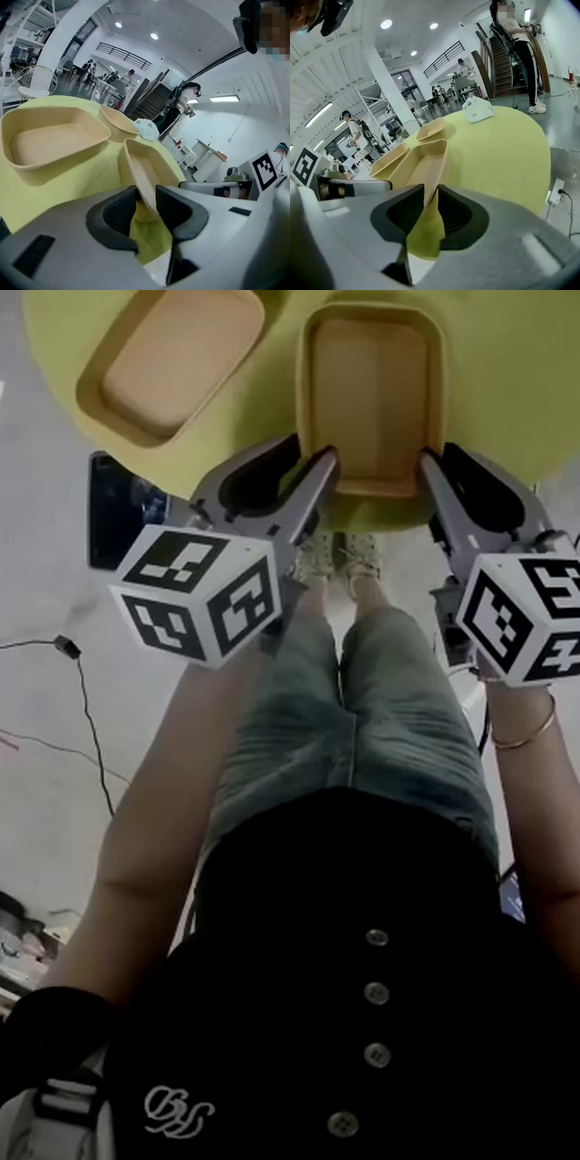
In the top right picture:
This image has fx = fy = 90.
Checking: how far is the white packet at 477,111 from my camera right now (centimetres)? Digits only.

27.1

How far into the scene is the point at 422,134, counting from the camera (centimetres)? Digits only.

36.7

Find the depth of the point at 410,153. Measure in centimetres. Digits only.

20.1

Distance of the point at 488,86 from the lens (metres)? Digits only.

1.753

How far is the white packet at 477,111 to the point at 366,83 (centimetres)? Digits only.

218.8

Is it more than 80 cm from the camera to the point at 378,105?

Yes.

